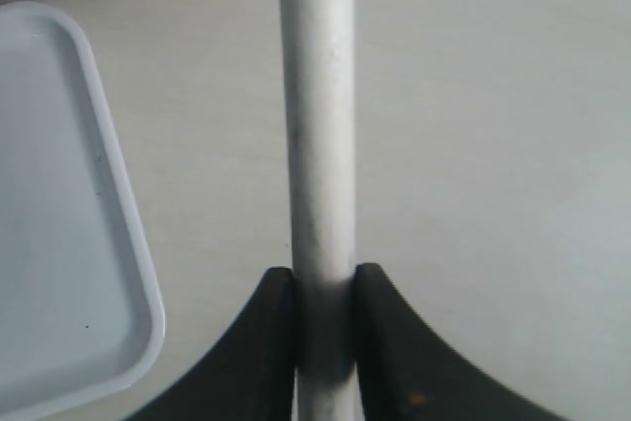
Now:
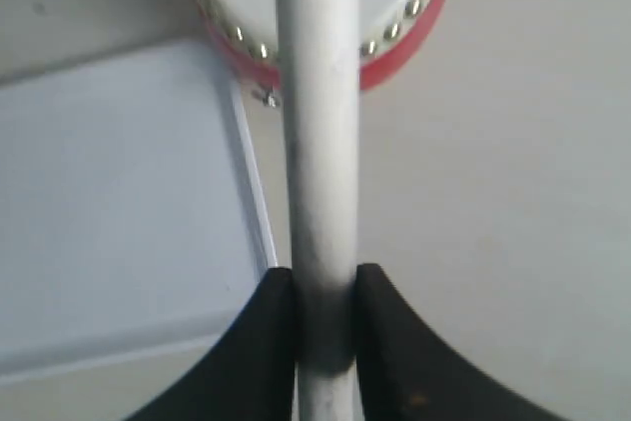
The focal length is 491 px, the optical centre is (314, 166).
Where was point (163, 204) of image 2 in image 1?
out of view
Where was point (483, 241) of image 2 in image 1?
[420, 226]
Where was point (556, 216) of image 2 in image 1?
[498, 187]
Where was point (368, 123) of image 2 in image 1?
[267, 91]
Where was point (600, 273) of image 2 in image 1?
[556, 251]
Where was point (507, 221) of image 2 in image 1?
[444, 199]
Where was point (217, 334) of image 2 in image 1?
[72, 402]
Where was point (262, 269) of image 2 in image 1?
[136, 298]
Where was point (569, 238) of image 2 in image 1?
[516, 212]
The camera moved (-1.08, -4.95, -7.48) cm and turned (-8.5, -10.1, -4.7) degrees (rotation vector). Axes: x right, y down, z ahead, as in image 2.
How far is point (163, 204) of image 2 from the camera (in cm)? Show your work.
Same point in image 1: out of view, so can't triangulate
Depth by eye ≈ 34.4 cm
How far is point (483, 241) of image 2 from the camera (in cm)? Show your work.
Same point in image 1: (420, 226)
Lens distortion: small
Corrected for the turn = (420, 226) rotated by (8.5, 10.1, 4.7) degrees = (511, 167)
Parallax in y = 167 − 241 = -74 px
Pixels from centre = 167 − 166 = 1 px
Depth = (focal length × move down − pixels from centre × move ahead) / parallax = (491 × (-4.95) − 1 × (-7.48)) / (-74) = (-2430.45 − (-7.48)) / (-74) = -2422.97 / (-74) = 32.7 cm
